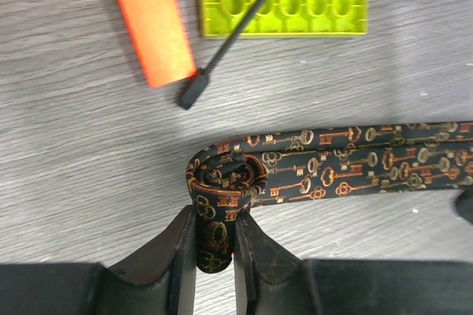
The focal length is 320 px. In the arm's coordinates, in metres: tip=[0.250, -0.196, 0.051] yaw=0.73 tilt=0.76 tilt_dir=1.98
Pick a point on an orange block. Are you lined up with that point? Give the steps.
Orange block: pixel (151, 16)
Spot straight below the gripper: (195, 196)
Error right in the picture: about -0.024 m
Error up in the picture: about 0.091 m
Picture right, in the arm's axes = (cos(yaw), sin(yaw)) = (cos(0.73), sin(0.73)) = (0.745, 0.667)
Picture up, in the arm's axes = (-sin(yaw), cos(yaw)) = (-0.667, 0.745)
Move = error right * picture right + error up * picture up = -0.024 * (0.745, 0.667) + 0.091 * (-0.667, 0.745) = (-0.079, 0.052) m
Target = tip + move = (0.250, -0.196) + (-0.079, 0.052) = (0.171, -0.144) m
Length of the move = sqrt((-0.079)^2 + 0.052^2) = 0.095 m
Lined up (within 0.02 m)? 0.095 >= 0.02, so no
